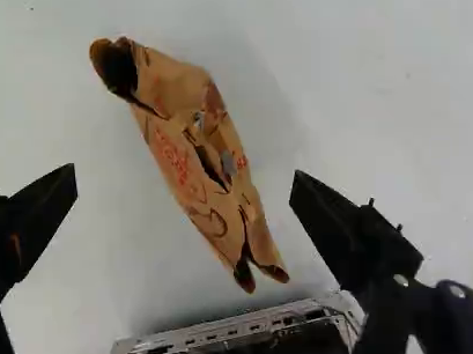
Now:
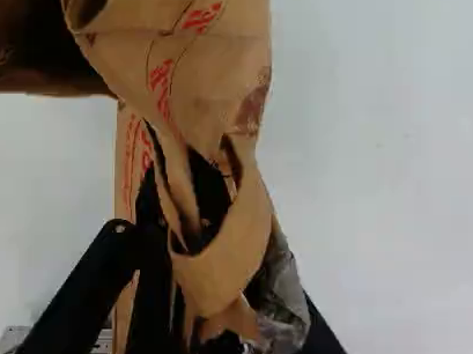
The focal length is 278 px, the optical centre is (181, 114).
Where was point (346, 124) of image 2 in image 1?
[348, 84]
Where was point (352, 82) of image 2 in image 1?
[339, 47]
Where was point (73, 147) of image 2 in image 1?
[124, 175]
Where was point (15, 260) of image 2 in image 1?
[105, 284]
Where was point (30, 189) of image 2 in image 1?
[100, 219]
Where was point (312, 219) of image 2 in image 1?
[350, 178]
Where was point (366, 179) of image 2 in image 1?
[387, 127]
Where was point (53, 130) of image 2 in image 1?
[105, 166]
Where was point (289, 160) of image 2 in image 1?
[308, 131]
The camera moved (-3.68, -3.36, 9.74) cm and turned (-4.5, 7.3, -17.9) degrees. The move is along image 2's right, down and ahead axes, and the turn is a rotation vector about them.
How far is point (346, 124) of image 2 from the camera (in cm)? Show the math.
In image 1: (348, 84)
Lens distortion: small
Corrected for the turn = (348, 84) rotated by (4.5, -7.3, 17.9) degrees = (308, 109)
Shift in x = 308 − 346 = -38 px
Pixels from centre = 308 − 181 = 127 px
Depth = (focal length × move right − pixels from centre × move ahead) ÷ shift = (278 × (-3.68) − 127 × 9.74) ÷ (-38) = (-1023.04 − 1236.98) ÷ (-38) = -2260.02 ÷ (-38) = 59.5 cm
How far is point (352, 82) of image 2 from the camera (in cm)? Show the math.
In image 1: (339, 47)
Lens distortion: small
Corrected for the turn = (339, 47) rotated by (4.5, -7.3, 17.9) degrees = (313, 73)
Shift in x = 313 − 352 = -39 px
Pixels from centre = 313 − 181 = 132 px
Depth = (focal length × move right − pixels from centre × move ahead) ÷ shift = (278 × (-3.68) − 132 × 9.74) ÷ (-39) = (-1023.04 − 1285.68) ÷ (-39) = -2308.72 ÷ (-39) = 59.2 cm
